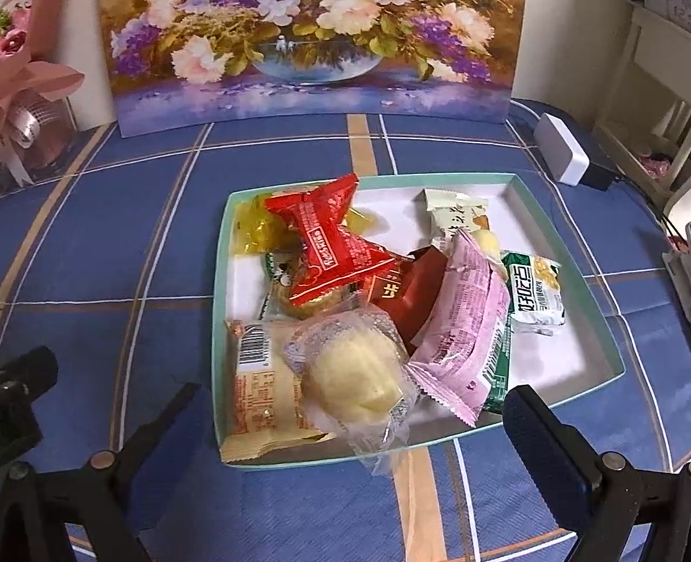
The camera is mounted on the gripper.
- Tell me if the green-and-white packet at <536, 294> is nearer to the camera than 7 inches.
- nope
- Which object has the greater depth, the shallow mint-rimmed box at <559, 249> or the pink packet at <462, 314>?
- The shallow mint-rimmed box is more distant.
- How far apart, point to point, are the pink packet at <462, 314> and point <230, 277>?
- I'd say 7.2 inches.
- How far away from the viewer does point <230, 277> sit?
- Point <230, 277> sits about 10.7 inches away.
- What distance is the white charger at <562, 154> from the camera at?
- I'd say 14.1 inches.
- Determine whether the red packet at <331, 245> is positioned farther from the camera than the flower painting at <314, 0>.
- nope
